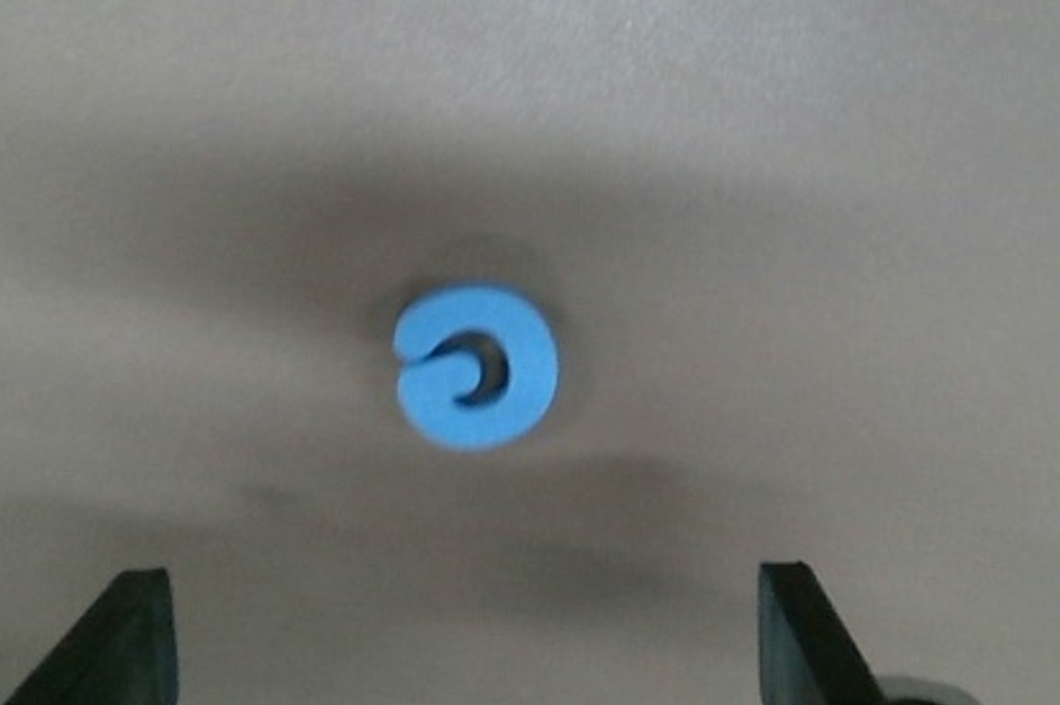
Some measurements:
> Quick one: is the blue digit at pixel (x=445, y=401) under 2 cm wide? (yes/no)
No
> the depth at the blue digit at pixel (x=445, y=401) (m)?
0.203 m
